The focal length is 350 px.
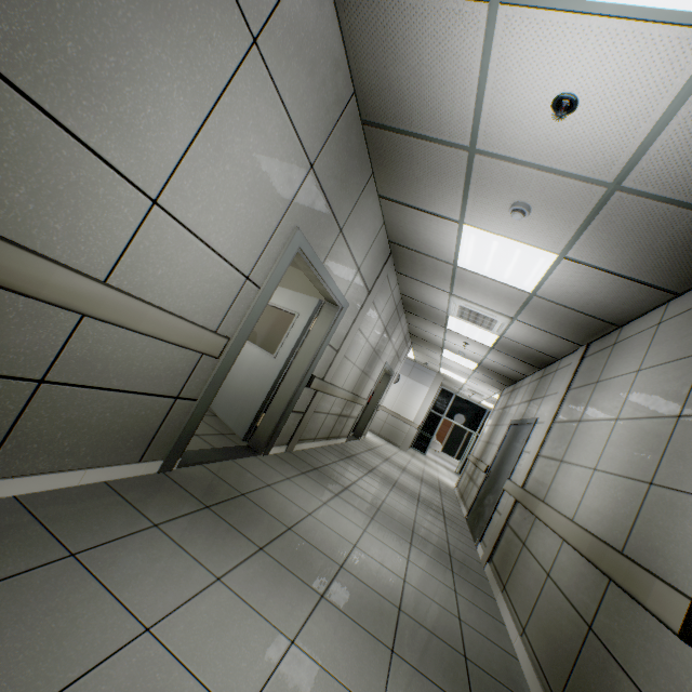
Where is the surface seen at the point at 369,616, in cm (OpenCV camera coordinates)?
(15, 176, 225)

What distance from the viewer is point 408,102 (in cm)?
254

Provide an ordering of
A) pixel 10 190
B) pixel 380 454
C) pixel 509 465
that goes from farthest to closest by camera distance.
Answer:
pixel 380 454 → pixel 509 465 → pixel 10 190

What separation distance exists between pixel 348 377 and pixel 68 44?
17.5 feet

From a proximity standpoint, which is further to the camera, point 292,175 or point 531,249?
point 531,249

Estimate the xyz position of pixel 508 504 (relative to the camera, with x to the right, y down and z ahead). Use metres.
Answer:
(2.20, 2.14, 4.68)

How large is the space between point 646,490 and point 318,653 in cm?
225

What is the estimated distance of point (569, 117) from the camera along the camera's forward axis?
81.7 inches

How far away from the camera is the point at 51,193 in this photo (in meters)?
1.34

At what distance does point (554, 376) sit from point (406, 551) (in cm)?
384

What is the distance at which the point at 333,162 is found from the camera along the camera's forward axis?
290cm

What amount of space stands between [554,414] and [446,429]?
990 inches

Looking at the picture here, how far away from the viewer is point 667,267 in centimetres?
278

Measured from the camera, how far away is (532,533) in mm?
3607

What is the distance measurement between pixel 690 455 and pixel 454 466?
61.8ft

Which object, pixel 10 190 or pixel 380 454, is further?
pixel 380 454

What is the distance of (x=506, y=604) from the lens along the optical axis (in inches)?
133

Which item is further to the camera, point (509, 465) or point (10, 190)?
point (509, 465)

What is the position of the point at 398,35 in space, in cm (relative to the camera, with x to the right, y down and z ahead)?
(32, -191, 213)

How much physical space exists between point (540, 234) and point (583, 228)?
36cm

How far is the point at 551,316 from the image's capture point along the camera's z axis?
4520 millimetres

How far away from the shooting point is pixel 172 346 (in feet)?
7.30

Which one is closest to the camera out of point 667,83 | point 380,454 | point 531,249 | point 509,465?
point 667,83
